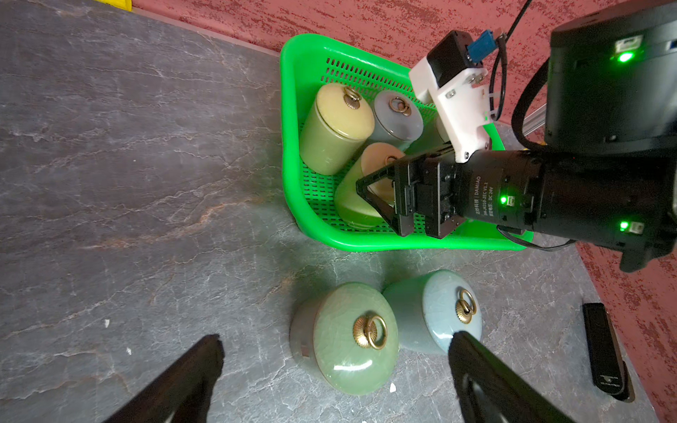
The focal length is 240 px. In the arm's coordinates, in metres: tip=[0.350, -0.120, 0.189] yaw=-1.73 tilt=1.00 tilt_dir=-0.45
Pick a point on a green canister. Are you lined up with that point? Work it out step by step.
Green canister: pixel (352, 340)
Where the gripper would land, going straight down: (263, 340)
Error right in the image: about 0.053 m
Error up in the image: about 0.000 m
Image right, in the arm's axes = (cos(yaw), sin(yaw)) = (cos(-1.73), sin(-1.73)) = (-0.159, -0.987)
Image up, in the arm's axes = (-sin(yaw), cos(yaw)) = (0.987, -0.159)
Move = error right * image right + error up * image up = 0.053 * (-0.159, -0.987) + 0.000 * (0.987, -0.159) = (-0.008, -0.052) m
New position = tip + move = (0.350, -0.120) + (-0.008, -0.052) = (0.342, -0.172) m
Distance to move = sqrt((-0.008)^2 + (-0.052)^2) = 0.053 m
Lined up (within 0.02 m)? 0.053 >= 0.02, so no
